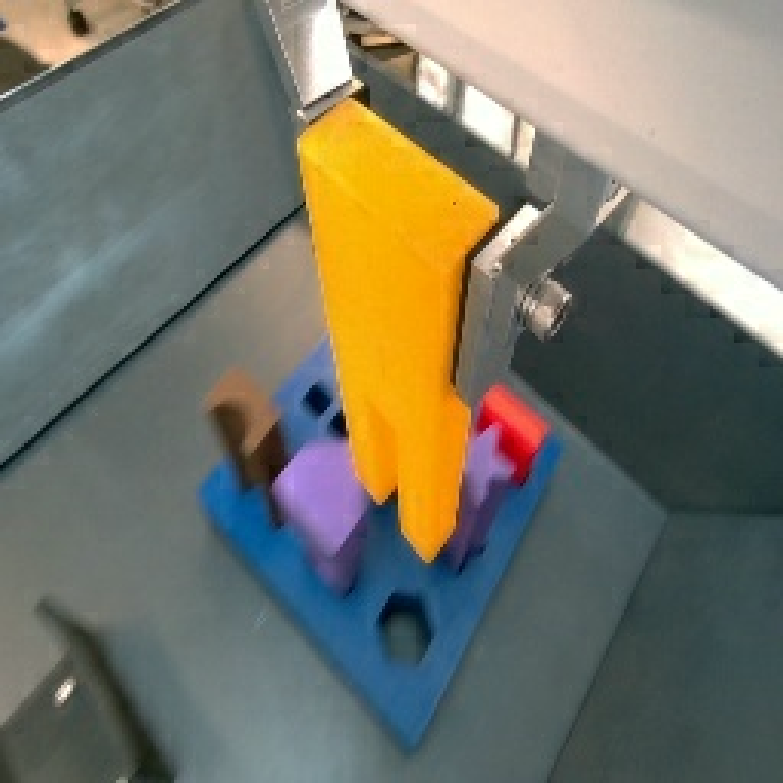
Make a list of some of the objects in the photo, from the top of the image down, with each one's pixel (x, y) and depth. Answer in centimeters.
1. brown block: [240, 411]; 32.5 cm
2. red block: [524, 432]; 37.0 cm
3. purple star block: [487, 472]; 30.1 cm
4. purple star block: [319, 493]; 29.2 cm
5. blue shape sorter board: [344, 631]; 35.7 cm

